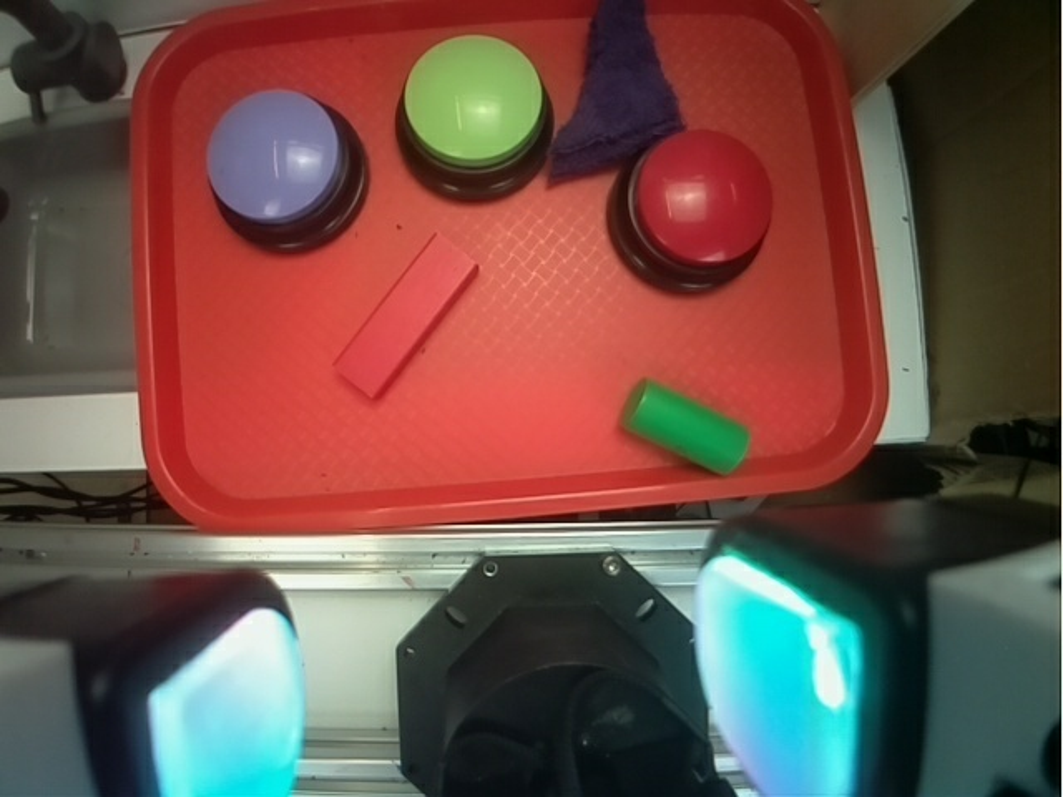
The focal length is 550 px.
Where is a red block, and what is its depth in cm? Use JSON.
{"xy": [407, 314], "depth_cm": 28.6}
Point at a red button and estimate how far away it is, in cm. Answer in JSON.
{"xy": [698, 198], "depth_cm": 26.3}
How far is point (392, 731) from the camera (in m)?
0.287
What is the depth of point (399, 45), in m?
0.302
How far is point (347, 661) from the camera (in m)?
0.286
